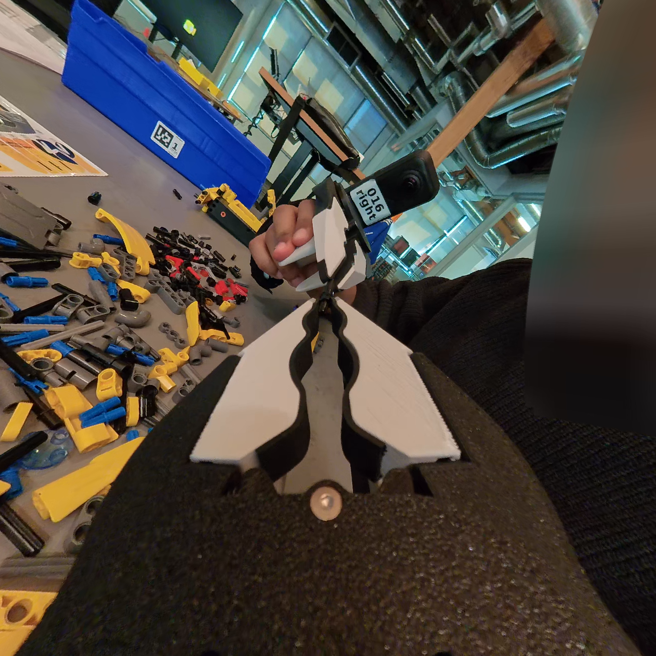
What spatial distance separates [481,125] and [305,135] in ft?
10.015

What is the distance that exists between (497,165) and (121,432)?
4.403 meters

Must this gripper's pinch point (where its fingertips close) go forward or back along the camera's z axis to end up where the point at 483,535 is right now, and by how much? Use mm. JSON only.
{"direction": "back", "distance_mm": 105}

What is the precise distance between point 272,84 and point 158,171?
4.674 feet

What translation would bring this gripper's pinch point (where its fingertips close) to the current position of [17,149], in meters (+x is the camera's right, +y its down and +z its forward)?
(-0.250, -0.129, 0.070)

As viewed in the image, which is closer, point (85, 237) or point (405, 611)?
point (405, 611)

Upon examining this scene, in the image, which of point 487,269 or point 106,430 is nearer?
point 106,430

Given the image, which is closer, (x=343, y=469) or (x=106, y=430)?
(x=106, y=430)

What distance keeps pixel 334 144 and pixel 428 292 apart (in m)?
1.456

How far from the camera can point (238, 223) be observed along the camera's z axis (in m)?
0.411

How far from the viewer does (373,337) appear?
0.339 ft

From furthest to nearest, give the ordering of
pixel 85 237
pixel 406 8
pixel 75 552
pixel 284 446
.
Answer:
pixel 406 8 > pixel 85 237 > pixel 75 552 > pixel 284 446

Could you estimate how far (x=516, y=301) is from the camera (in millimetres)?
308

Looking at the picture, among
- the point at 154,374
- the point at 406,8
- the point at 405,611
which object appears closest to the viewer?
the point at 405,611

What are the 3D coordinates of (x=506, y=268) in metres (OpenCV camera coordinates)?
(0.226, -0.076, 0.349)

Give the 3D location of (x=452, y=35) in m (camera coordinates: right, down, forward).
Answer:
(1.478, -3.477, 3.274)

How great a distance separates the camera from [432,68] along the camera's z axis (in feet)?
11.343

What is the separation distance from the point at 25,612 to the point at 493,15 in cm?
346.2

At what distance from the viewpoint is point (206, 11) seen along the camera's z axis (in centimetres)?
411.7

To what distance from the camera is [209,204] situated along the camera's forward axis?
407mm

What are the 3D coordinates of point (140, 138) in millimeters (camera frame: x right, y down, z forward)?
(-285, -289, 420)

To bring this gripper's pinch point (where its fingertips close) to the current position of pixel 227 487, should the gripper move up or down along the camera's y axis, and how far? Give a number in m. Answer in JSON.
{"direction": "down", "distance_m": 0.048}

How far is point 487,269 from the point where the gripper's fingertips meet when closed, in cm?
31.3

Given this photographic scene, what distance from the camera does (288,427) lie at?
0.229 feet

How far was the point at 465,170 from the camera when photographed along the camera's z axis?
4961mm

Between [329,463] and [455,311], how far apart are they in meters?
0.253

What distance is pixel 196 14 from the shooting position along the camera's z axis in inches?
162.13
